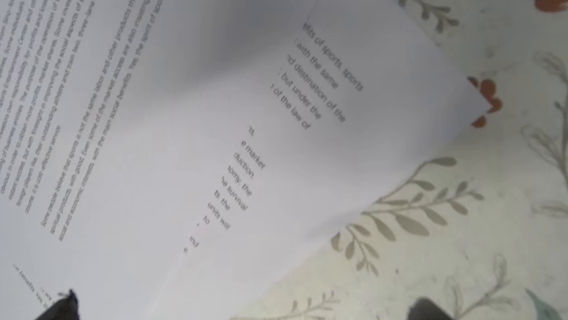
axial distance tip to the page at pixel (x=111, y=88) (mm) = 95
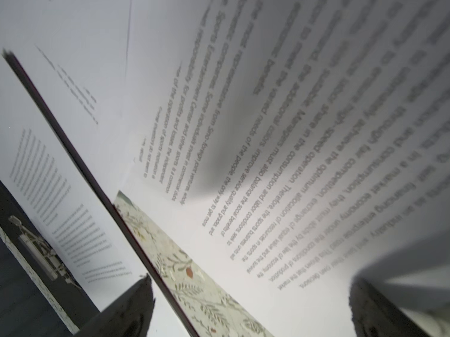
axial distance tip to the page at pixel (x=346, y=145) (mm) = 8
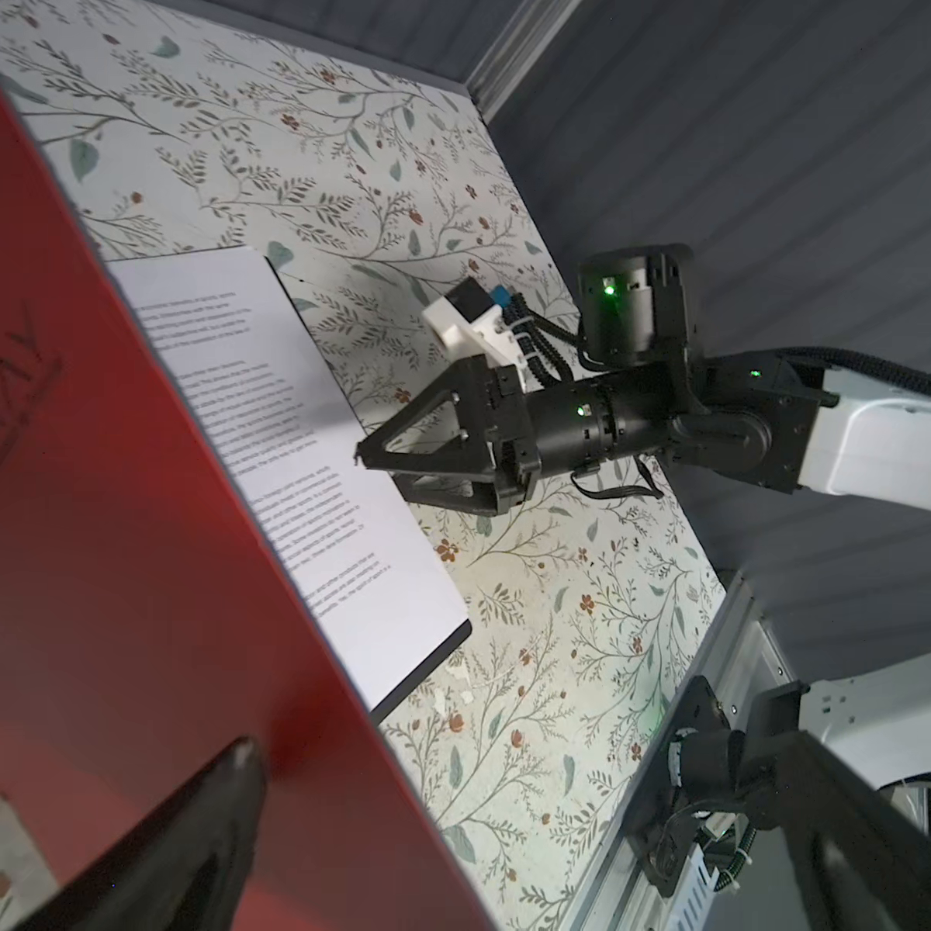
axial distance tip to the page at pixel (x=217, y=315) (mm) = 298
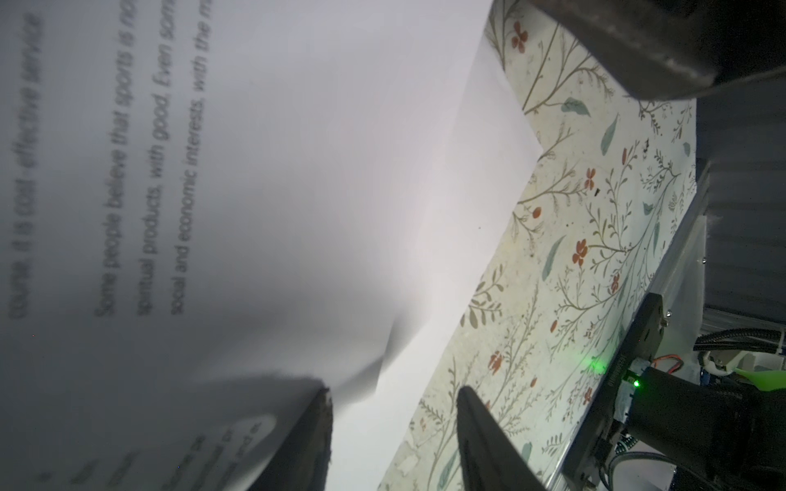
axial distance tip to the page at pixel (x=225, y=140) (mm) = 13
